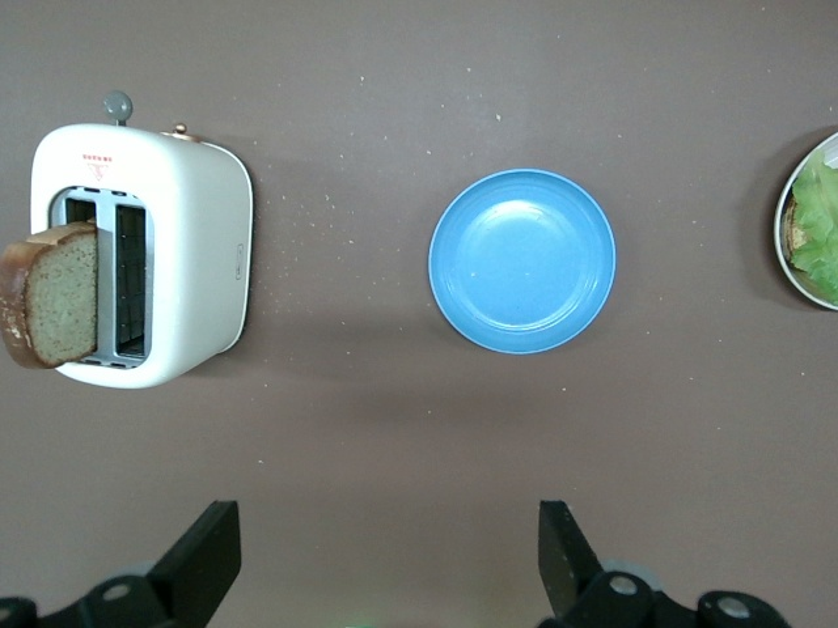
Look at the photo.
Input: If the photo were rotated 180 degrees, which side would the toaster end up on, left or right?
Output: Right
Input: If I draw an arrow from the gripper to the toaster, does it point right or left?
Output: Left
